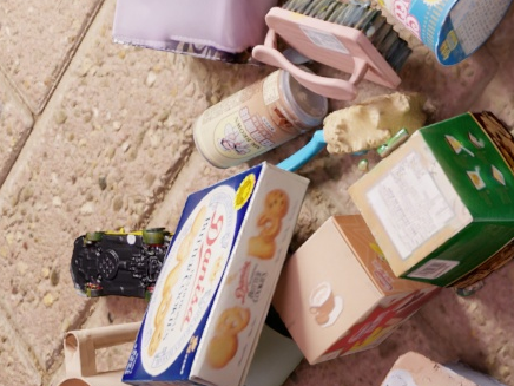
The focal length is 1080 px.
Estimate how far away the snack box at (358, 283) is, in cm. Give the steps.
Edge pixels: (273, 305), (440, 288)
Physical span ≈ 13.3 cm
Span in the image = √((440 - 273)² + (305 - 288)²) = 168 px
Distance = focal length · physical span / span in the image = 1080 · 13.3 / 168 = 85.5 cm
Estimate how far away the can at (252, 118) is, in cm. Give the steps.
Edge pixels: (201, 155), (325, 97)
Physical span ≈ 11.9 cm
Span in the image = √((325 - 201)² + (155 - 97)²) = 137 px
Distance = focal length · physical span / span in the image = 1080 · 11.9 / 137 = 93.8 cm
